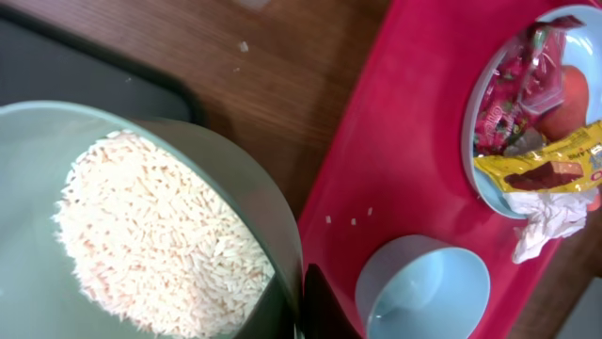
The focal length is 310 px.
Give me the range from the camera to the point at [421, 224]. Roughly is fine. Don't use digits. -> eleven inches
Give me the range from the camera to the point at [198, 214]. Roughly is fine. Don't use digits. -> four inches
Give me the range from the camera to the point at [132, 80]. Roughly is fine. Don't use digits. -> seven inches
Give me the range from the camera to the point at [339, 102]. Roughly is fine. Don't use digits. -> nine inches
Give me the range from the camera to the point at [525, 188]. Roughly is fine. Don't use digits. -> ten inches
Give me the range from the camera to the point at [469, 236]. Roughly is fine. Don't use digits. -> twelve inches
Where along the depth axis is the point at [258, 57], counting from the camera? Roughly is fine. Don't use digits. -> eight inches
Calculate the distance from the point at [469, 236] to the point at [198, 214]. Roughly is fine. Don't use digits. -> eleven inches
